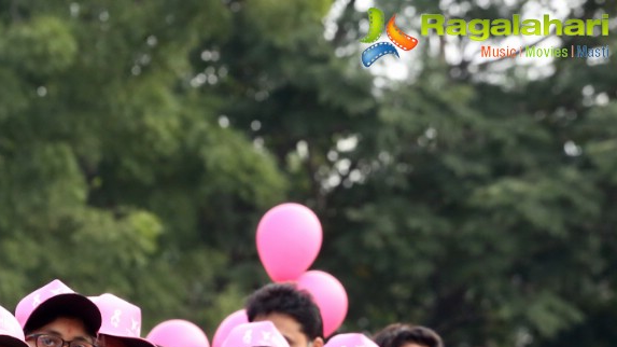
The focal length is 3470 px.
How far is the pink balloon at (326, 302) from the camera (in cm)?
1948.8
